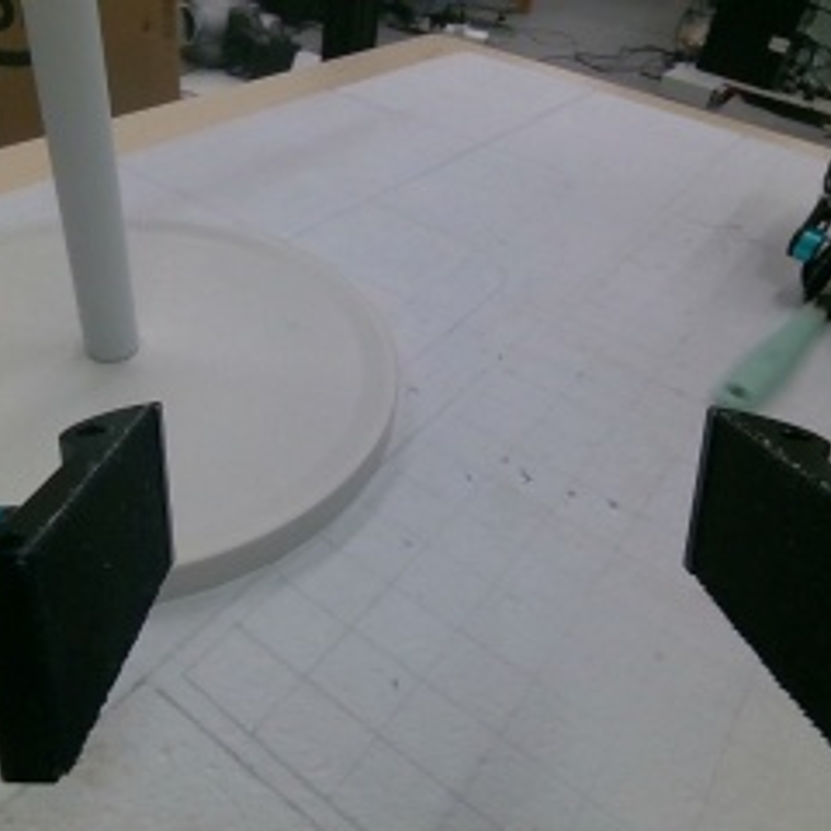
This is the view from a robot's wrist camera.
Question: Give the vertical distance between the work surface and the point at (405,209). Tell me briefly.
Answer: Measured up from the work surface, the point at (405,209) is at 0.0 in.

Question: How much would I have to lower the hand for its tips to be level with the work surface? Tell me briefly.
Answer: The tool tip's height over the work surface is 4.0 in.

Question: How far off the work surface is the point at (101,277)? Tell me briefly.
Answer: Measured up from the work surface, the point at (101,277) is at 1.7 in.

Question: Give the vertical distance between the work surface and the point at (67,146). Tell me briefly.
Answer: Measured up from the work surface, the point at (67,146) is at 3.5 in.

